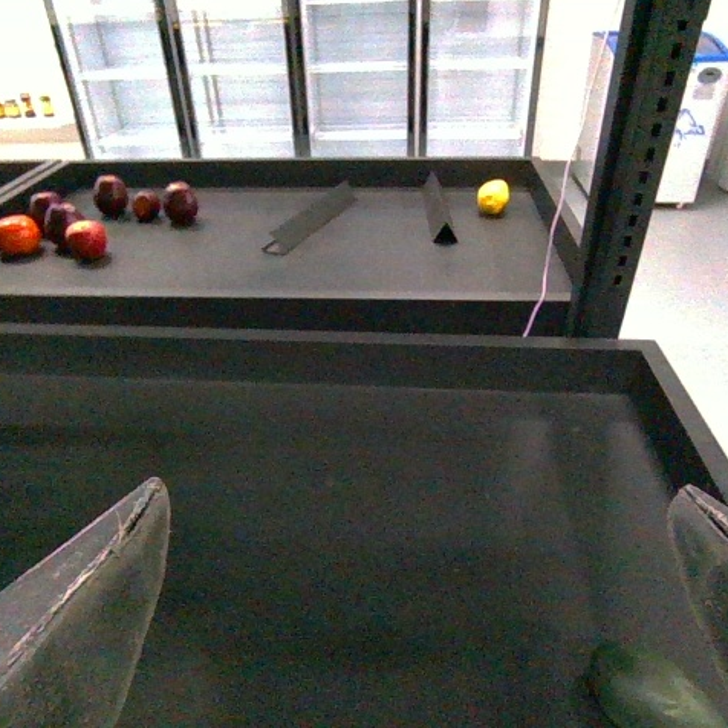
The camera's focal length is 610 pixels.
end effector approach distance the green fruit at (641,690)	17.9 cm.
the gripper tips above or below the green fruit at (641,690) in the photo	Above.
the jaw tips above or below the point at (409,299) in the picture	Below.
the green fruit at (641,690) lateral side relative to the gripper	Right.
